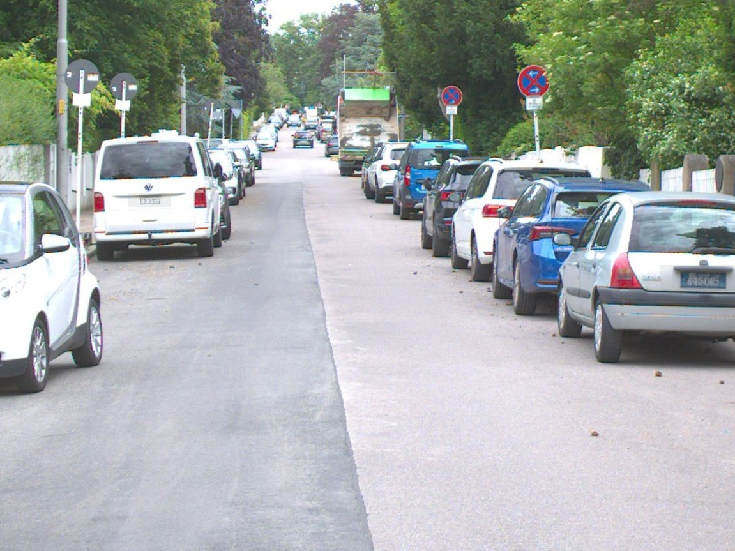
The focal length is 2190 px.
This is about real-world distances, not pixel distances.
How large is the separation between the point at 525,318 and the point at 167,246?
15.3 metres

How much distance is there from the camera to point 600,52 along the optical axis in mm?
39010

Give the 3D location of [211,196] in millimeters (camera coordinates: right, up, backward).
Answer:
(-2466, 1237, -34462)

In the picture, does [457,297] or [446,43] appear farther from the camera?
[446,43]

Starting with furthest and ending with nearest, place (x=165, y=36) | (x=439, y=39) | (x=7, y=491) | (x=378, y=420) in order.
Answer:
(x=439, y=39) > (x=165, y=36) > (x=378, y=420) > (x=7, y=491)

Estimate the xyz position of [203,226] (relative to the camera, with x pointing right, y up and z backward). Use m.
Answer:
(-2.57, 0.76, -34.42)

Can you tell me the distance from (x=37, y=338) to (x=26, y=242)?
1.92 metres

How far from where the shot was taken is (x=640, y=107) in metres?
39.0

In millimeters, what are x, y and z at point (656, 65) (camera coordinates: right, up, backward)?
(5027, 3623, -37899)

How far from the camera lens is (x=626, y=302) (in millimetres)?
17773

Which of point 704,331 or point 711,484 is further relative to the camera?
point 704,331

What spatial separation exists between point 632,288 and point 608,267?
862 mm

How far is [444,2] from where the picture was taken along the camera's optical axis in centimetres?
7430

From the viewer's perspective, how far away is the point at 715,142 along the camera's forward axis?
118 ft

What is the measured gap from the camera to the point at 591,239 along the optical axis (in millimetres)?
19987

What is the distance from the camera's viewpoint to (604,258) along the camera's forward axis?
59.3 feet

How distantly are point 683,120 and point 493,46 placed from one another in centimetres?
3721

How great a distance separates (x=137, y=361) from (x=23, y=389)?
2015 mm

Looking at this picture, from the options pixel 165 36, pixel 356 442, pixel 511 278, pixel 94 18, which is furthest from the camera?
pixel 165 36

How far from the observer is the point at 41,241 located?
16.5m

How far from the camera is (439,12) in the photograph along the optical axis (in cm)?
7427

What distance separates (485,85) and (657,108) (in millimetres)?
39549

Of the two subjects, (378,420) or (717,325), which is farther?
(717,325)
